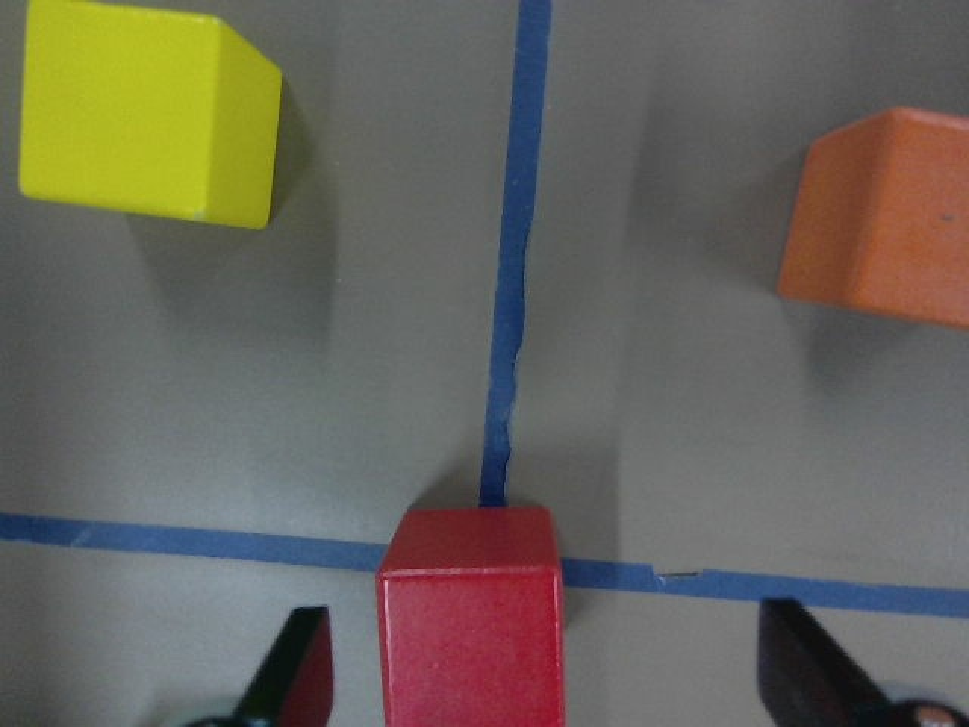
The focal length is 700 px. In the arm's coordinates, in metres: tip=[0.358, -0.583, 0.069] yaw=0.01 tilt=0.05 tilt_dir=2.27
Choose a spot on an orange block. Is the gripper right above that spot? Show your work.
Orange block: at (886, 220)
Going straight down, the gripper lands at: (536, 582)
Offset right in the picture ≈ 0.084 m
Offset up in the picture ≈ 0.090 m
Picture right, in the arm's axes = (cos(yaw), sin(yaw)) = (cos(0.01), sin(0.01)) = (1.000, 0.010)
Picture up, in the arm's axes = (-sin(yaw), cos(yaw)) = (-0.010, 1.000)
Move = offset right × picture right + offset up × picture up = 0.084 × (1.000, 0.010) + 0.090 × (-0.010, 1.000) = (0.083, 0.091) m
Target = tip + move = (0.358, -0.583) + (0.083, 0.091) = (0.441, -0.492) m
Length of the move = √(0.083² + 0.091²) = 0.123 m
Lined up (within 0.02 m)? 0.123 ≥ 0.02, so no
